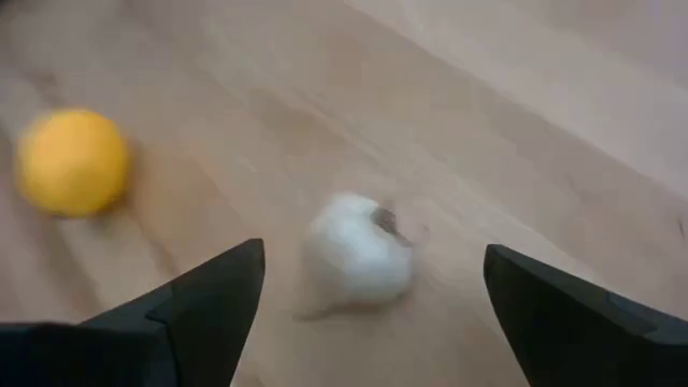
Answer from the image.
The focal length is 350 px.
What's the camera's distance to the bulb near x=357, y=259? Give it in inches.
5.5 inches
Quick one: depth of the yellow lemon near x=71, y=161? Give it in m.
0.189 metres
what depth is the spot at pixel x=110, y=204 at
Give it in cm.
22.5 centimetres
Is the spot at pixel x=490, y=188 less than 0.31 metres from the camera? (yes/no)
Yes
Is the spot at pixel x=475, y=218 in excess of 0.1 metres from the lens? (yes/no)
Yes
